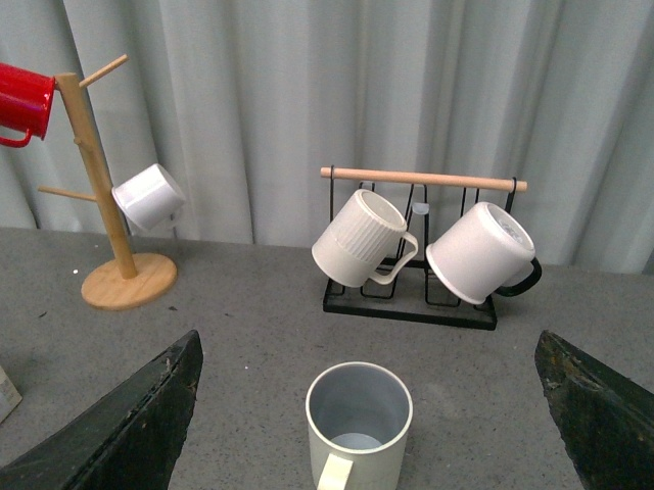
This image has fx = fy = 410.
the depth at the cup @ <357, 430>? 38.9cm.
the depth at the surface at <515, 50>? 50.7cm.
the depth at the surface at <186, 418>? 9.0cm.
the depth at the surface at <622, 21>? 48.4cm.
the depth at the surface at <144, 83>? 59.7cm.
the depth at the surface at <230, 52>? 54.5cm.
